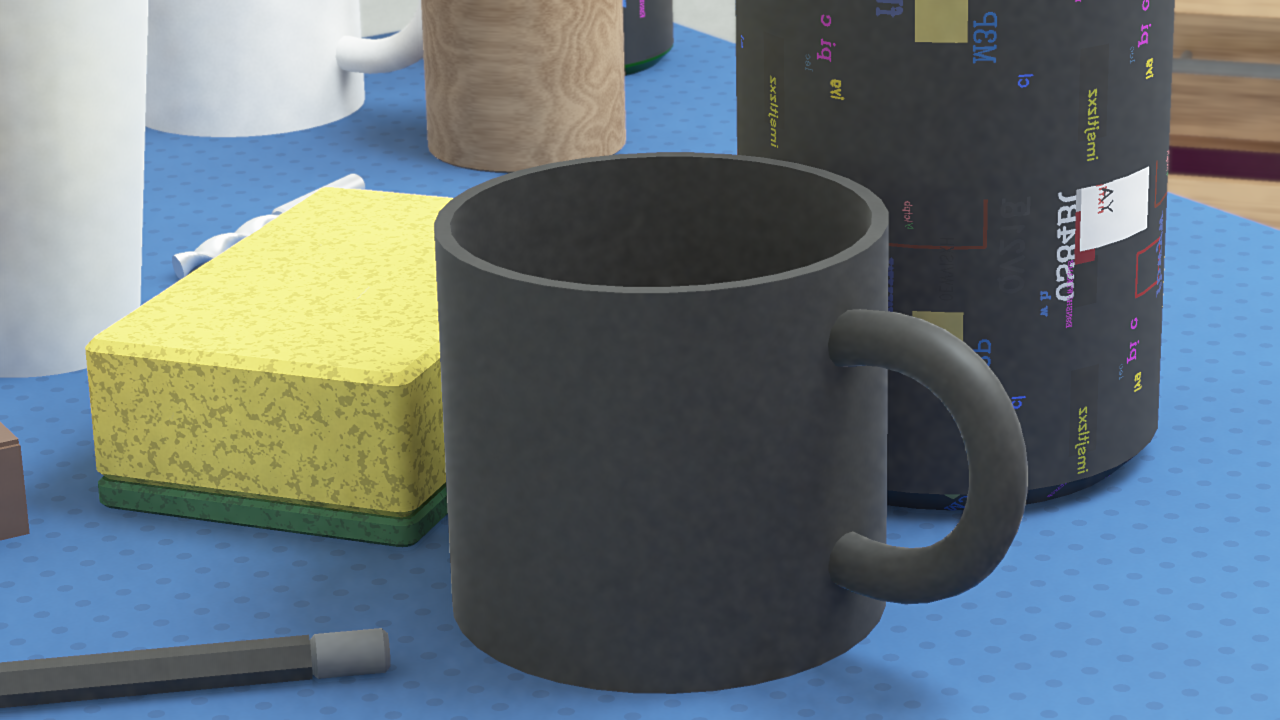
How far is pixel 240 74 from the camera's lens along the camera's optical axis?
2.835ft

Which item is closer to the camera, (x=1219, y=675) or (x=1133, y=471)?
(x=1219, y=675)

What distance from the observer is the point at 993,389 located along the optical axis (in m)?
0.509

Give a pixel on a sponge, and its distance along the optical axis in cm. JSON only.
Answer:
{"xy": [286, 379], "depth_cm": 59.2}

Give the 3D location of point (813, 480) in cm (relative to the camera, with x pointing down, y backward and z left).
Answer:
(2.1, -53.0, -3.0)

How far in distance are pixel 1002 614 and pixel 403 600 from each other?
4.44 inches

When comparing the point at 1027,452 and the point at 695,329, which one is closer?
the point at 695,329

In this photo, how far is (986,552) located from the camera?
0.516 metres

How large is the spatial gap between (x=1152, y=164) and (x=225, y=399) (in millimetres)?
189

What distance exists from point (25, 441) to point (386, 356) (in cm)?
10.5

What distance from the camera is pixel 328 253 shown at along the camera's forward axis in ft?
2.146

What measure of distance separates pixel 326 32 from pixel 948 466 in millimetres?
335

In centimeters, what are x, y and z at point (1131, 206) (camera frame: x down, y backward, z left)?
(-3.0, -59.4, -9.7)

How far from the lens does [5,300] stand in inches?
26.85

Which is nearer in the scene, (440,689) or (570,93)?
(440,689)

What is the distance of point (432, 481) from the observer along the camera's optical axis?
600 millimetres

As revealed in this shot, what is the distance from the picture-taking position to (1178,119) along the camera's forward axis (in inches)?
88.23

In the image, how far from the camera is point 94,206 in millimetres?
681
